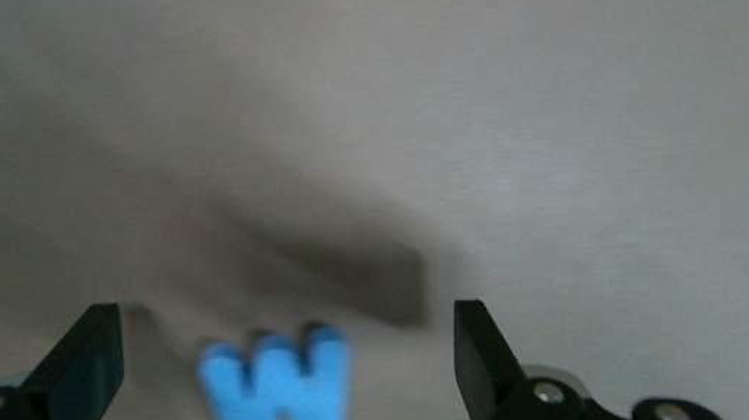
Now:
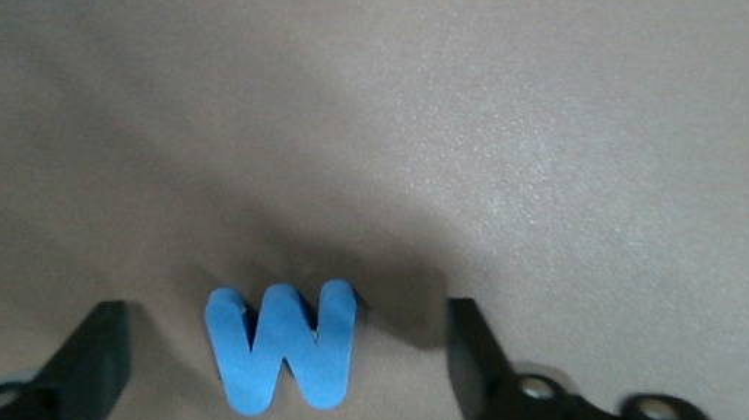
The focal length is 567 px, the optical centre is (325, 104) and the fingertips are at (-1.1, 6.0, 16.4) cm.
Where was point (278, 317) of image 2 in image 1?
[270, 368]
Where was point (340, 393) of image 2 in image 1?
out of view
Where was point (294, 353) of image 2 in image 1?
[289, 402]
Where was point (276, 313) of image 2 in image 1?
[268, 364]
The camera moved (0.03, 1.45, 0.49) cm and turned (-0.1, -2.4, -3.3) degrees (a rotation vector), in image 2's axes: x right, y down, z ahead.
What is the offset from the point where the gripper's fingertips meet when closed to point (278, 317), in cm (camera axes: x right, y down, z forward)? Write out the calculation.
Match in image 1: (270, 368)
Lens distortion: small
With the camera's turn undone = (270, 368) rotated by (0.1, 2.4, 3.3) degrees = (279, 363)
Disparity in y = 363 - 317 = 46 px
Pixels from centre = 363 - 104 = 259 px
Depth = (focal length * move down - pixels from centre * move ahead) / disparity = (567 * 1.45 - 259 * 0.49) / 46 = (822.15 - 126.91) / 46 = 695.24 / 46 = 15.1 cm
Right of the camera = (x - centre x) * depth / focal length = (278 - 325) * 15.1 / 567 = -1.3 cm
Down from the camera = (y - centre y) * depth / focal length = (317 - 104) * 15.1 / 567 = 5.7 cm
Offset = (right, down, depth) - fingertips = (-1.3, 5.7, 15.1) - (-1.1, 6.0, 16.4) = (-0.2, -0.3, -1.3) cm
Between the fingers? yes
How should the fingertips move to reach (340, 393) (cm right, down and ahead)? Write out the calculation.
Match in image 1: out of view, so can't triangulate
Depth ~ 14.8 cm
Right of the camera = (x - centre x) * depth / focal length = (340 - 325) * 14.8 / 567 = 0.4 cm
Down from the camera = (y - centre y) * depth / focal length = (393 - 104) * 14.8 / 567 = 7.5 cm
Offset = (right, down, depth) - fingertips = (0.4, 7.5, 14.8) - (-1.1, 6.0, 16.4) = (1.5, 1.5, -1.6) cm
Between the fingers? maybe
